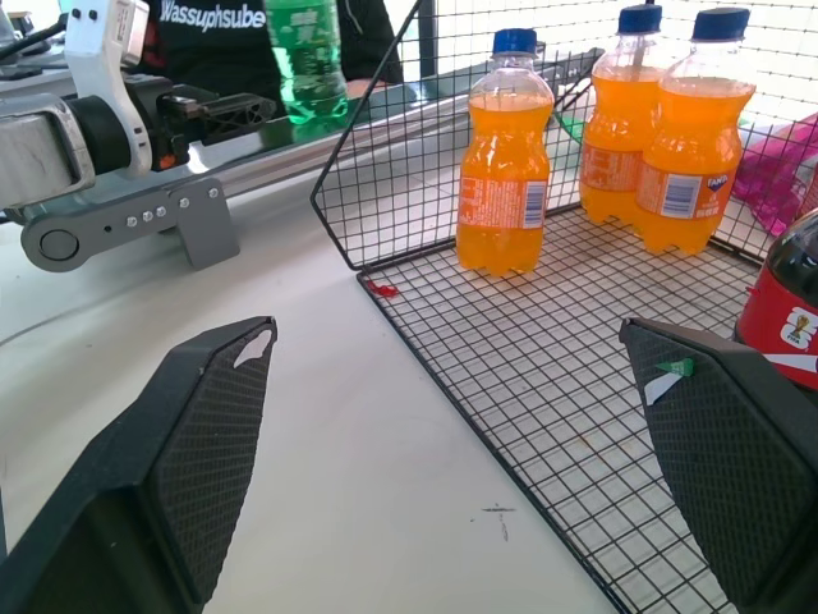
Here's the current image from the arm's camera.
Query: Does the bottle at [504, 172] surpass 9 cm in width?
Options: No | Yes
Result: No
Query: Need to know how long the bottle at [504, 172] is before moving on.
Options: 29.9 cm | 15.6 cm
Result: 15.6 cm
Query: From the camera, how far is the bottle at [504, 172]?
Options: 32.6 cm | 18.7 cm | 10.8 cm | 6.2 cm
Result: 32.6 cm
